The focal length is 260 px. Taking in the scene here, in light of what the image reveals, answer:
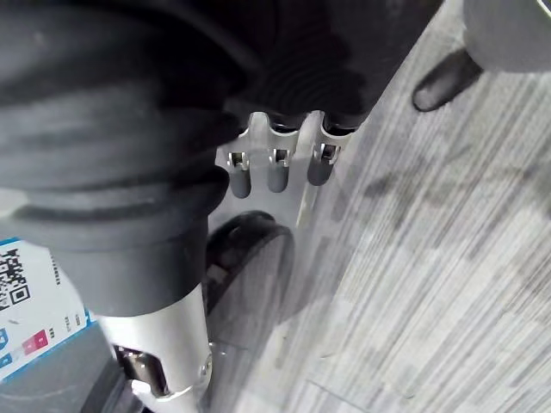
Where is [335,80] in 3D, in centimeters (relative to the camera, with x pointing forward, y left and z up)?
(6.4, -1.7, 3.4)

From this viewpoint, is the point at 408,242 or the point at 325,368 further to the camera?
the point at 325,368

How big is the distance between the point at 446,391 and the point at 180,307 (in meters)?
0.923

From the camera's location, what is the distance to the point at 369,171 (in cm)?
61.0

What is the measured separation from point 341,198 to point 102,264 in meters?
0.642

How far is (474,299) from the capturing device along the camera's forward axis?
0.604 meters

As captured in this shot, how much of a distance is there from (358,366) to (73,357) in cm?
83.2

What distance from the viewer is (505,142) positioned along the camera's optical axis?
503mm

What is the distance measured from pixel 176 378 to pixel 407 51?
10.2cm

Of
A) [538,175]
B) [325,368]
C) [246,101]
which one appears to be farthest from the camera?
[325,368]

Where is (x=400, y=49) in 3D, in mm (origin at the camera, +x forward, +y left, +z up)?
(62, -32, 40)

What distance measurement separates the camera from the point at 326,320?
30.52 inches

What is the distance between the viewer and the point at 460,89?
19.78 inches

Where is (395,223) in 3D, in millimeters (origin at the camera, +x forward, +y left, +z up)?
(622, -305, -15)

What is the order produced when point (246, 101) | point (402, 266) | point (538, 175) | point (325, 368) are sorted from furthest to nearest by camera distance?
point (325, 368)
point (402, 266)
point (538, 175)
point (246, 101)

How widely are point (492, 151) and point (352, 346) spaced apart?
0.607 meters

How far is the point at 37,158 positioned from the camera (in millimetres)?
36

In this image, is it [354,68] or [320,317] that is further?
[320,317]

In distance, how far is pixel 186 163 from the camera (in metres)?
0.046

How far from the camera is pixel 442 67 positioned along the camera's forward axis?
0.503m

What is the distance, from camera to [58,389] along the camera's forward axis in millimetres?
126

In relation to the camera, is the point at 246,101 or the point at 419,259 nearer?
the point at 246,101

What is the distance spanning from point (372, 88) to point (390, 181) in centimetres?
58.7
